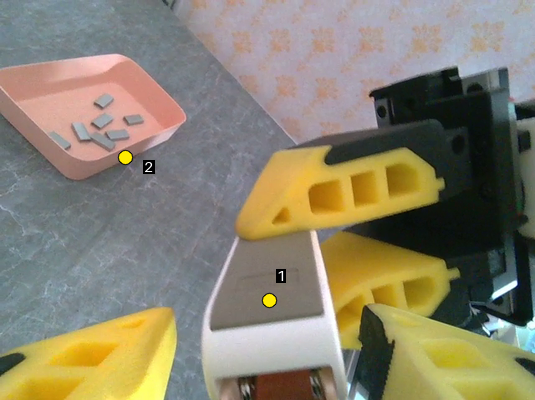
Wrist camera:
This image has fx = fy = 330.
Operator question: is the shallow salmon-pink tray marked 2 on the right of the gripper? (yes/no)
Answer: no
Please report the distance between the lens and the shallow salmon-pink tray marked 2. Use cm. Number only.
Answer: 39.3
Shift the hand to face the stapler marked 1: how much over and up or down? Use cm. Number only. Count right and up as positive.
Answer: 0.0, 2.2
